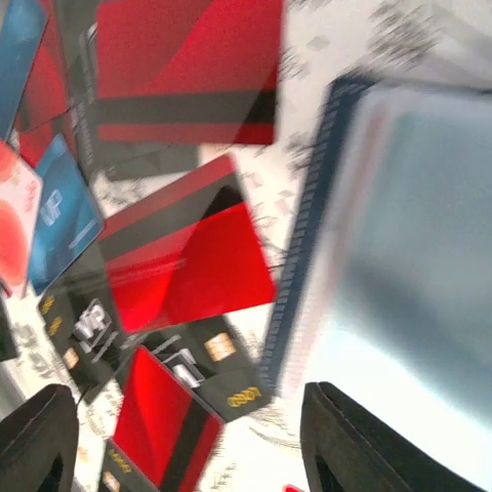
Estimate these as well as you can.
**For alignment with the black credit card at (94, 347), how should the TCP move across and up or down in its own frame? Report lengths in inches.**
left by 2.0 in, then down by 2.8 in

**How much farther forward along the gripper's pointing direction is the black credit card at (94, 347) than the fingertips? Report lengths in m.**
0.111 m

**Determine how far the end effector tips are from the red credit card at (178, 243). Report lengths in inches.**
3.5 in

